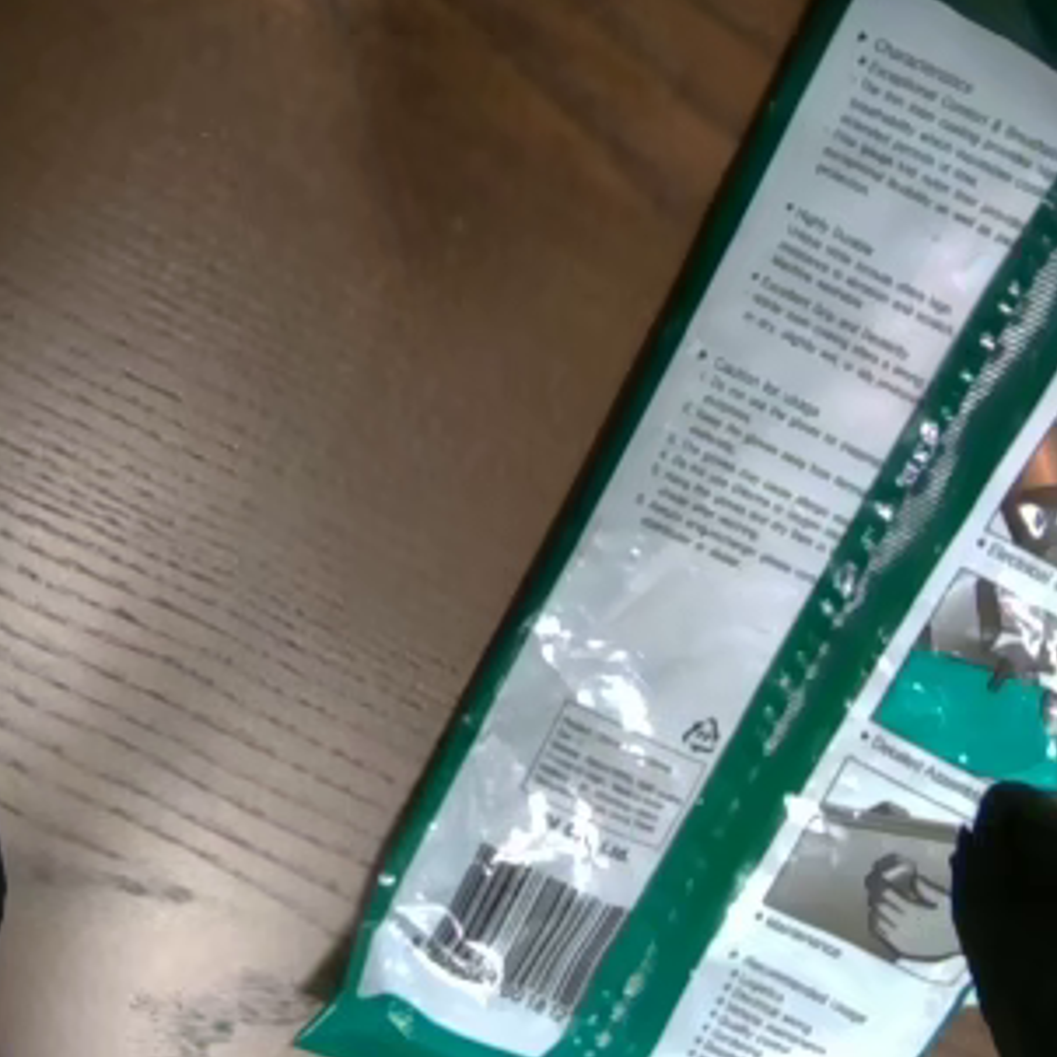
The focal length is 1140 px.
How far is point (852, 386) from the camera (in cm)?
23.1
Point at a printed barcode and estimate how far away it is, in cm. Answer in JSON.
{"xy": [526, 932], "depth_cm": 25.1}
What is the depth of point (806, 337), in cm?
22.9
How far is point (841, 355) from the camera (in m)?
0.23
